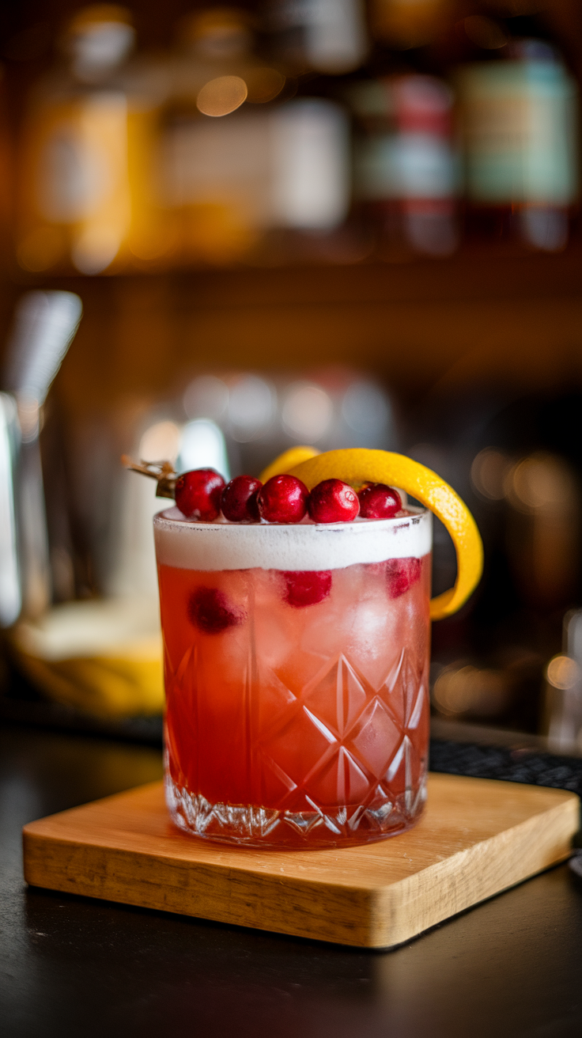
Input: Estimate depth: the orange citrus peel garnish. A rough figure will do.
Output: 21 inches.
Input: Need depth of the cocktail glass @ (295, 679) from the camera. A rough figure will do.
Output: 21 inches.
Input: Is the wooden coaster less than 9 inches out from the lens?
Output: No.
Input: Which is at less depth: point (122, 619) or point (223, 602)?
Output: Point (223, 602).
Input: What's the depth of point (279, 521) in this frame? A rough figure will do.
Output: 21 inches.
